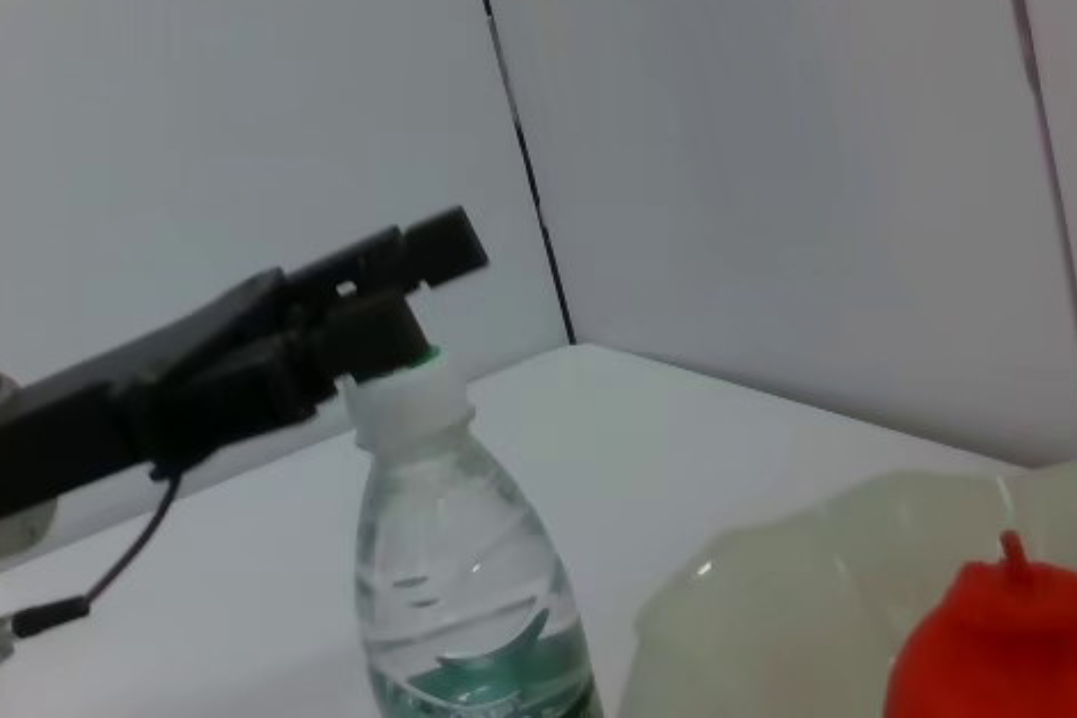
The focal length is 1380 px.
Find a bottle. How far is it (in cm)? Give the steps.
Location: (463, 597)
Endpoints: (358, 568), (543, 528)
Apparent size = √((543 − 358)² + (568 − 528)²) = 189 px
Physical size ≈ 5.1 cm
Depth = focal length × physical size ÷ apparent size = 1380 × 5.1 ÷ 189 = 37.2 cm
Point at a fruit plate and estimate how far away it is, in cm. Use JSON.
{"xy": [783, 625], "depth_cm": 46.4}
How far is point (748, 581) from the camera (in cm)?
46.9
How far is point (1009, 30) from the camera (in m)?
0.56
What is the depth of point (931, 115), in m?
0.61
